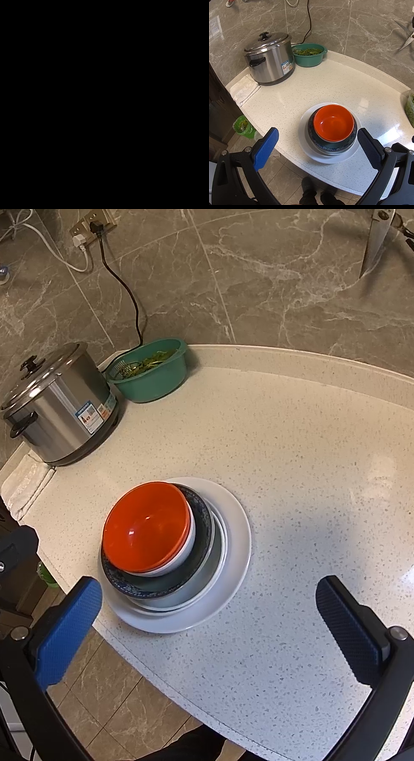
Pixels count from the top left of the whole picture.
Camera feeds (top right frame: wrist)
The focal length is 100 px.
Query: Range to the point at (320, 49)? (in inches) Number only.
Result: 25.2
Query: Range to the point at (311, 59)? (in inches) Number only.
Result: 22.8
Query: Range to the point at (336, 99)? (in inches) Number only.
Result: 18.0
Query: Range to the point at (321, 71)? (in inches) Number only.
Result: 23.3
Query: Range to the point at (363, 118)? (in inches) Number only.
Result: 15.4
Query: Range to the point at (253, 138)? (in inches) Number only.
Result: 45.3
